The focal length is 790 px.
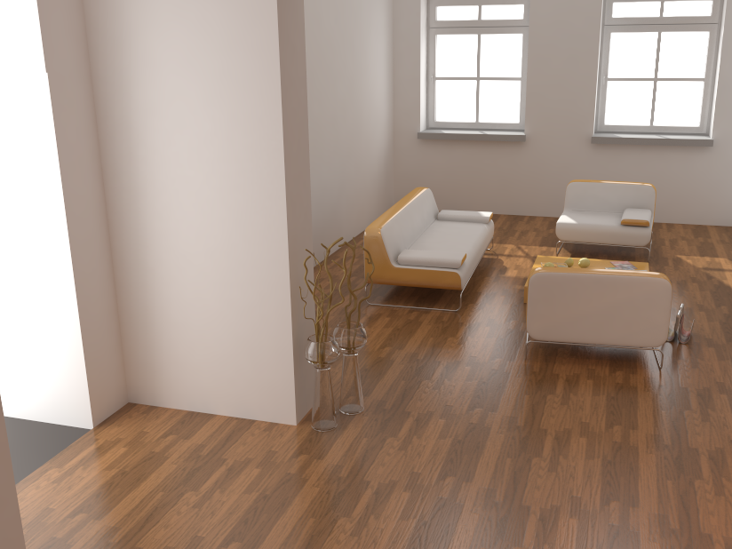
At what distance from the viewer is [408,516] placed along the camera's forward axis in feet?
12.0

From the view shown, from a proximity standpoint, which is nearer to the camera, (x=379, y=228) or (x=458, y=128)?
(x=379, y=228)

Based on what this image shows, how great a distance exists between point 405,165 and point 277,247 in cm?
604

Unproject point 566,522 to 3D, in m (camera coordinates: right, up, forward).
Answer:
(0.92, -1.14, 3.60)

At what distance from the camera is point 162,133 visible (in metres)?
4.30

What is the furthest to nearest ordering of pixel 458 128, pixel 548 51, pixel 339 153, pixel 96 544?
pixel 458 128, pixel 548 51, pixel 339 153, pixel 96 544

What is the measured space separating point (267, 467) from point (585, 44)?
269 inches

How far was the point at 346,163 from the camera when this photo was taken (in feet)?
27.5

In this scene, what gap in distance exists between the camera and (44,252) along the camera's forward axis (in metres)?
4.33

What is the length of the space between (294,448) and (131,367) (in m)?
1.22

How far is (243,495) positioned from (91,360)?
4.27ft

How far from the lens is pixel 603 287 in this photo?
5102 millimetres

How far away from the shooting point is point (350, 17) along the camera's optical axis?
323 inches

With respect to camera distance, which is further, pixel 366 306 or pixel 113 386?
pixel 366 306

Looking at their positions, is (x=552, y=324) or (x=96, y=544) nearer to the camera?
(x=96, y=544)

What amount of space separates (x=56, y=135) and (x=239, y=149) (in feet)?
3.07

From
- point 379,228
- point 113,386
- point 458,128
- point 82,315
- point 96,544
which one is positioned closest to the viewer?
point 96,544

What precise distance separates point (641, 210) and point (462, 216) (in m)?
1.83

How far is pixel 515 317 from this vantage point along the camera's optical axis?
6245 mm

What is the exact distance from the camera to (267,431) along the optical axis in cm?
450

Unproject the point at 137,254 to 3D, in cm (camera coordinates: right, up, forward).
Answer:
(-132, 12, 457)

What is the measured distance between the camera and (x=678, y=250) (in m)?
8.09

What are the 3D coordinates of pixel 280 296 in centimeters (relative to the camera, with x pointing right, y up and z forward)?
(-47, -12, 435)
